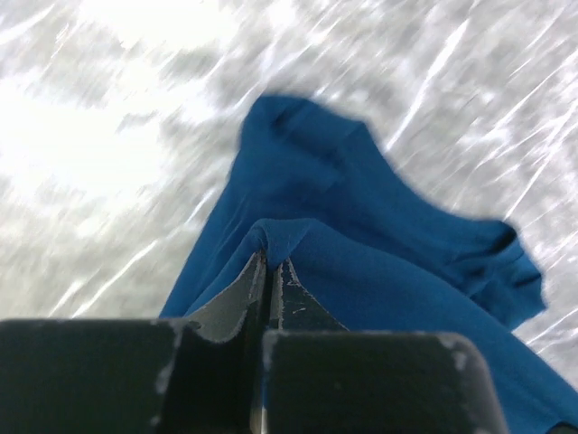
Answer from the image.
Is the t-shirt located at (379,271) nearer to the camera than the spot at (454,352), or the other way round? spot at (454,352)
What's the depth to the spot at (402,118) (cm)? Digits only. 20.5
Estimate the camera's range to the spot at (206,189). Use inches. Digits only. 7.9
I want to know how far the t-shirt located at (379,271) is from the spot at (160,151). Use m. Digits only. 0.130
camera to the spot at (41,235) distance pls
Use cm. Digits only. 19.4
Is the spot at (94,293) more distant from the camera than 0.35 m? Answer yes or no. No.
